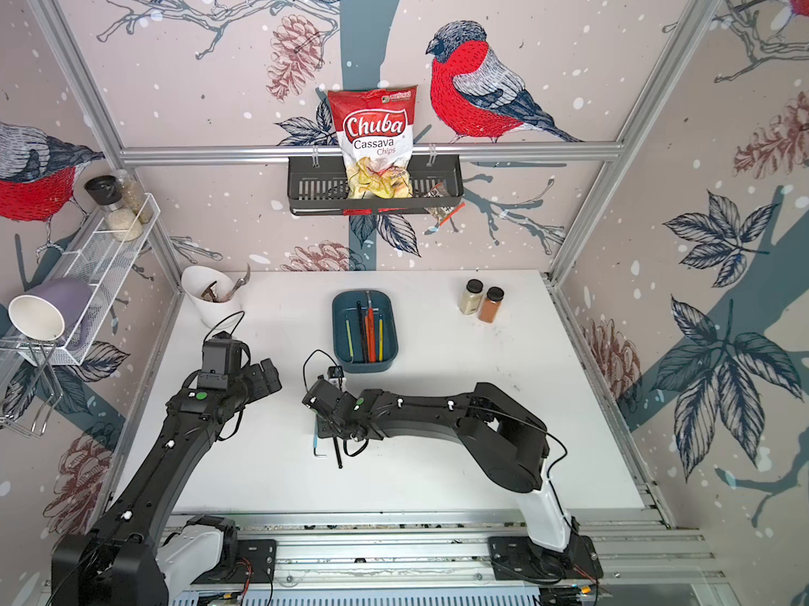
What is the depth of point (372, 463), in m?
0.878
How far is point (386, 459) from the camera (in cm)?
87.9
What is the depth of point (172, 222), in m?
1.113
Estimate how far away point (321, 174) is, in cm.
95.9
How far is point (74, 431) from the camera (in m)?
0.834
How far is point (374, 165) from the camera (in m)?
0.872
